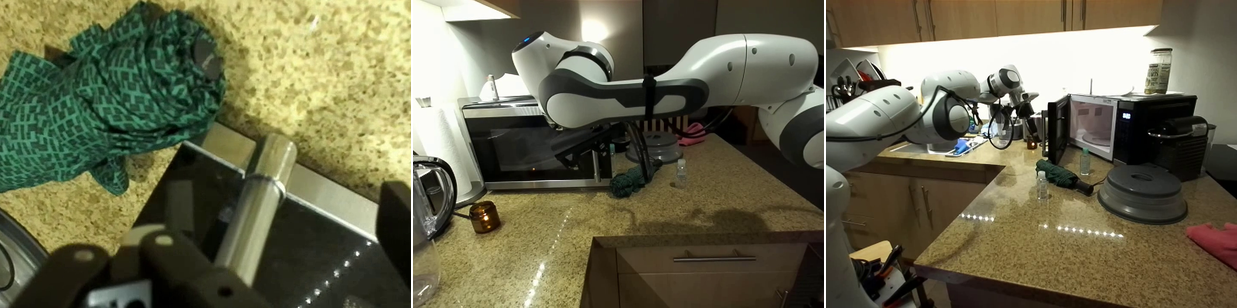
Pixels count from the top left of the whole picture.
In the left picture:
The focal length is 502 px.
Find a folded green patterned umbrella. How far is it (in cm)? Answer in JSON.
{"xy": [78, 115], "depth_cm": 25.9}
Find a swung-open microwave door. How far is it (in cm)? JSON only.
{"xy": [325, 259], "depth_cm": 25.9}
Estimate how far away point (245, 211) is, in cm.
20.1
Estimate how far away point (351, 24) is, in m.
0.242
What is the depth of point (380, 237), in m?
0.173
